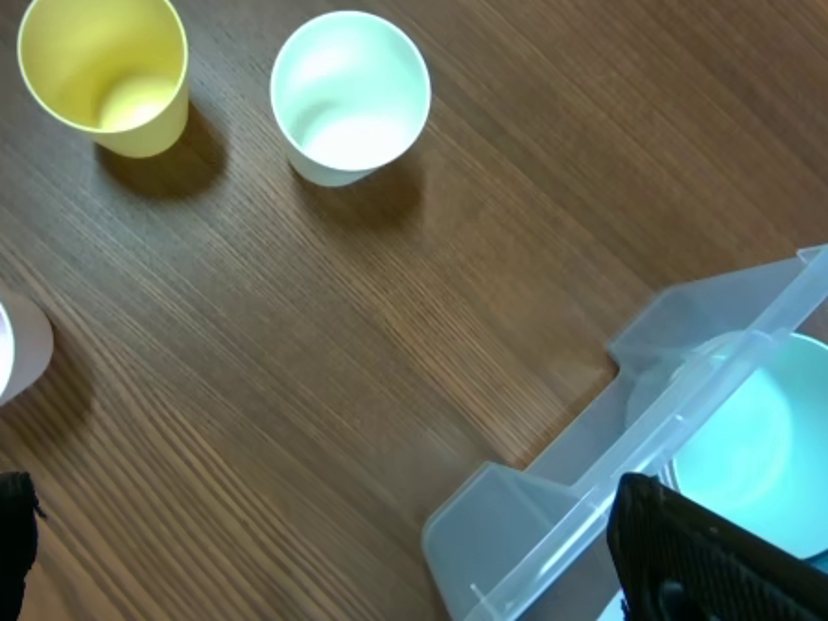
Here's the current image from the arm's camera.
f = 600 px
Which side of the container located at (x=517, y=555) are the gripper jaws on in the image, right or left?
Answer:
left
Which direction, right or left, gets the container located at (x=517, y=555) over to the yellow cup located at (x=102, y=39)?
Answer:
left
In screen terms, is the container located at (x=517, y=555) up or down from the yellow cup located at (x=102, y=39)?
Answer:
down
